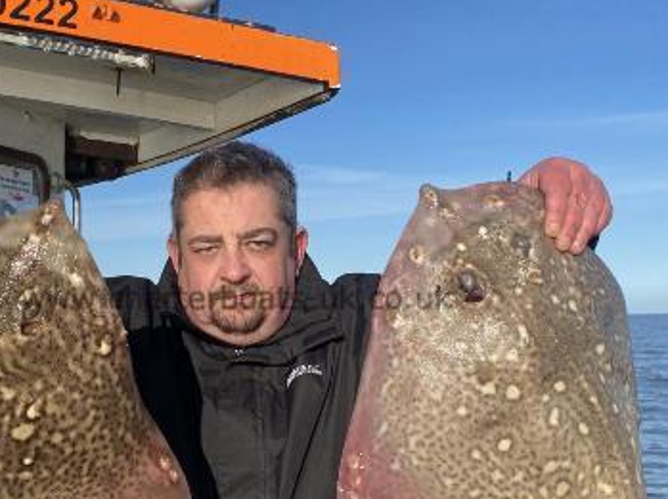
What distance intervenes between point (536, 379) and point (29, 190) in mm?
3350

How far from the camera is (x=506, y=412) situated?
233cm

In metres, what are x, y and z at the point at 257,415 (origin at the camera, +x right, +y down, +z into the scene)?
(-0.22, 0.48, 2.49)

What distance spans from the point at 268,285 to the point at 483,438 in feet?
2.41

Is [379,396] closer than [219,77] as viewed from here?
Yes

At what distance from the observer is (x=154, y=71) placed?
176 inches

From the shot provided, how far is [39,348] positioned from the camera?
211cm

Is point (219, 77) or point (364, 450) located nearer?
point (364, 450)

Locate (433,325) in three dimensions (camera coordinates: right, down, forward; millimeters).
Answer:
(262, 206, 2368)

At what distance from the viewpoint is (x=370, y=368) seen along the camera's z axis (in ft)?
7.75

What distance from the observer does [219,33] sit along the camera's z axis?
3831 mm

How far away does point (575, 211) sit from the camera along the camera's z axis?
2.41 metres

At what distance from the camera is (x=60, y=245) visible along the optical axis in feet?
7.17

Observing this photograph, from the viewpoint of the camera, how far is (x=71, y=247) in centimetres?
219

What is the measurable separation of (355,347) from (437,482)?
508 millimetres

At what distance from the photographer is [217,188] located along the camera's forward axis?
2.53 meters

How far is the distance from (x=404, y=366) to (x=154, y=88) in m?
3.00

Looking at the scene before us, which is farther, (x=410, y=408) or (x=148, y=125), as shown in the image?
(x=148, y=125)

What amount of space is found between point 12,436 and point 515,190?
1.49 meters

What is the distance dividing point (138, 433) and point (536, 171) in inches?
51.2

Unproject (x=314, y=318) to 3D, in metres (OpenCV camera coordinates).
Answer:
(-0.06, 0.21, 2.64)
